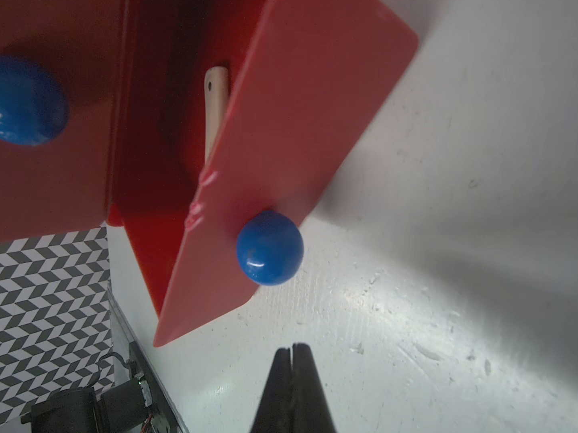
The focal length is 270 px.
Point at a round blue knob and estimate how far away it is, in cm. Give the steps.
Location: (13, 98)
Edges: (1, 139), (27, 61)
Span in the image = sqrt((27 - 1)^2 + (139 - 61)^2) = 82 px
Actual span ≈ 3.0 cm
Depth = focal length * actual span / span in the image = 270 * 3.0 / 82 = 9.9 cm
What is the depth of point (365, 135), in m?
0.119
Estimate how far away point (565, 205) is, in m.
0.077
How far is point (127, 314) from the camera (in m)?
0.487
